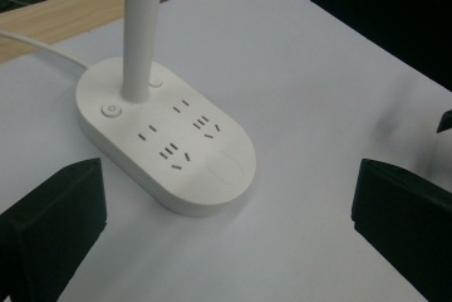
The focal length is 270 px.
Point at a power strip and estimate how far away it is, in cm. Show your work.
Position in the image: (171, 139)
Endpoints: (90, 68), (237, 196)
Size in the image = sqrt((237 - 90)^2 + (196 - 68)^2) = 195 px
Actual size: about 17.3 cm
Depth = focal length * actual size / size in the image = 270 * 17.3 / 195 = 24.0 cm
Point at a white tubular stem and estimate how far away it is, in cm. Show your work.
Position in the image: (141, 58)
Endpoints: (123, 50), (152, 51)
Size in the image = sqrt((152 - 123)^2 + (51 - 50)^2) = 29 px
Actual size: about 2.1 cm
Depth = focal length * actual size / size in the image = 270 * 2.1 / 29 = 19.6 cm
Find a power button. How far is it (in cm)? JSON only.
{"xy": [112, 110], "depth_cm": 22.7}
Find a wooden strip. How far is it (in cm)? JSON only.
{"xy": [53, 20], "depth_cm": 33.7}
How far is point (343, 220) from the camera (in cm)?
27.1
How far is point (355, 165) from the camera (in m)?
0.315
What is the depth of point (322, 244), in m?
0.252
